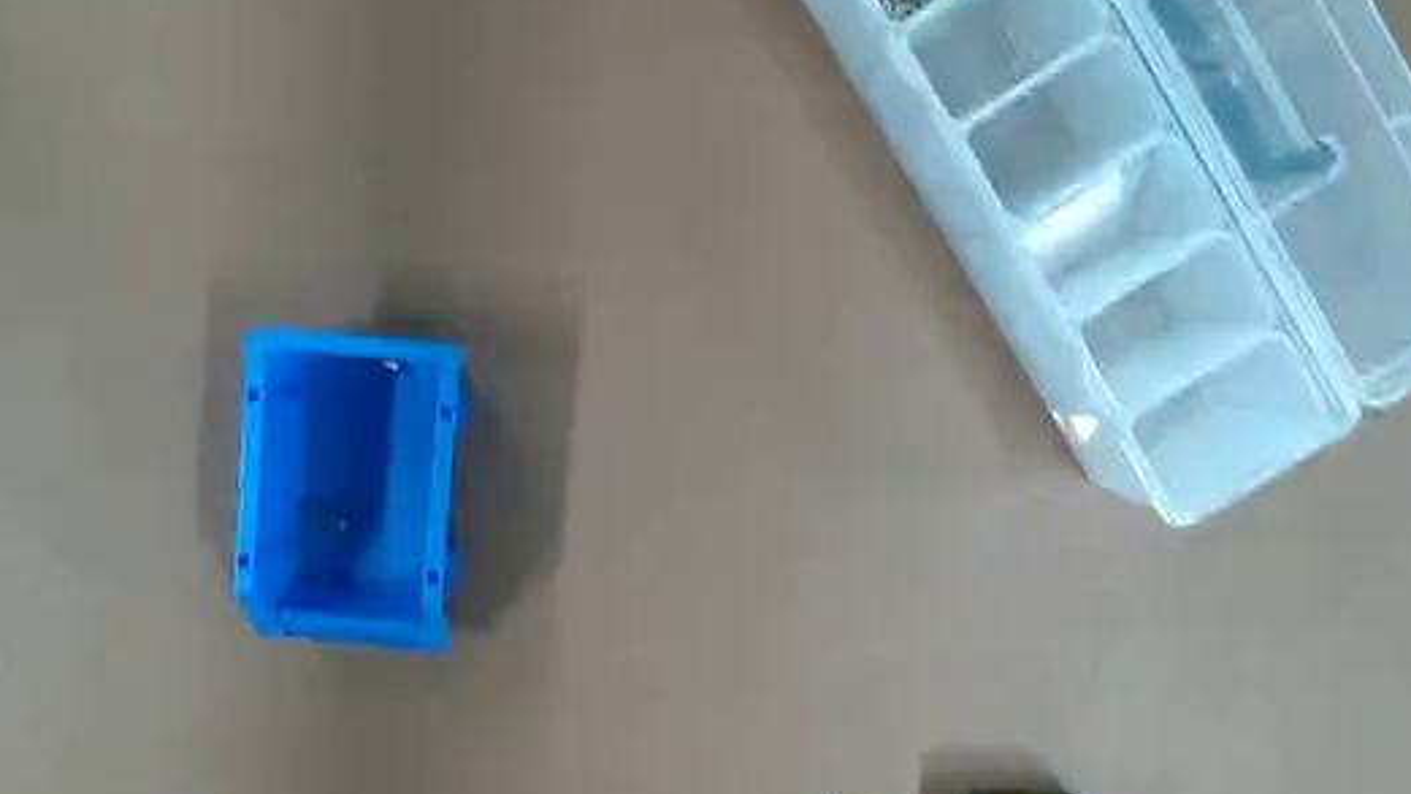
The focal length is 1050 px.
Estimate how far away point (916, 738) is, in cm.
63.9
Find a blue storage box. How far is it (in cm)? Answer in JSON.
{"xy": [350, 418], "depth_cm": 62.7}
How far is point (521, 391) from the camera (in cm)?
62.7
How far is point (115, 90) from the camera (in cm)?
61.7
